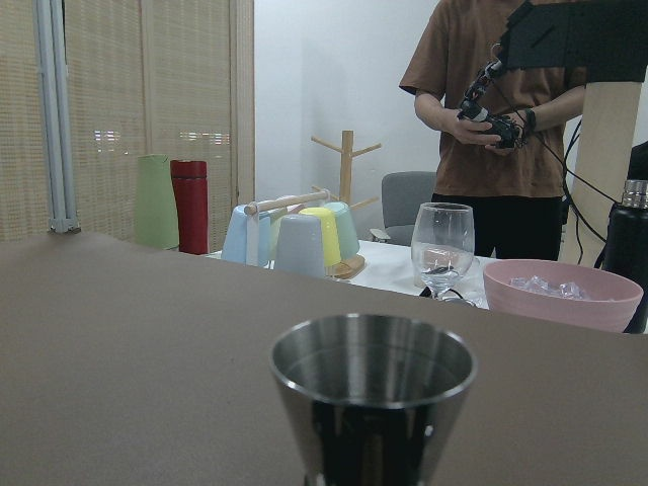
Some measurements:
In camera coordinates, the surface at [353, 23] has a depth of 2.474 m.
The camera depth at the surface at [315, 329] is 0.231 m.
The z-distance from the camera to the surface at [49, 127] is 0.717 m.
The surface at [66, 129] has a depth from the camera of 0.736 m.
The surface at [443, 180] has a depth from the camera of 1.421 m.
Looking through the camera, the surface at [89, 306] is about 0.461 m away.
Along the camera's viewing axis, the surface at [632, 187] is 0.694 m out.
